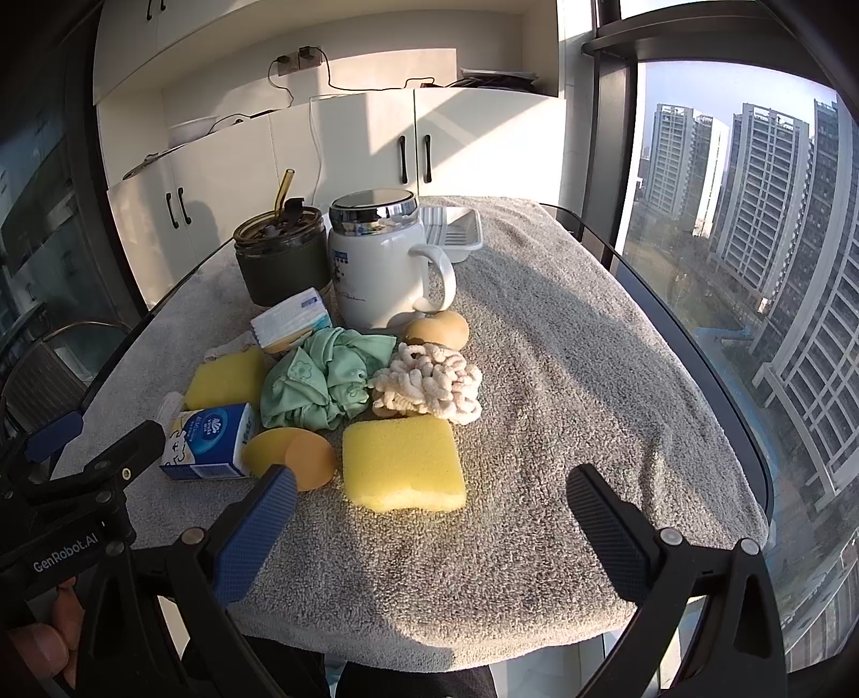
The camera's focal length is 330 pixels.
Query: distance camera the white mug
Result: 25.4cm.
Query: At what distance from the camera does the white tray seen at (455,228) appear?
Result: 50.7cm.
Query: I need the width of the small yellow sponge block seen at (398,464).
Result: 6.5cm.
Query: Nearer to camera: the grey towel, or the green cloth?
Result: The grey towel.
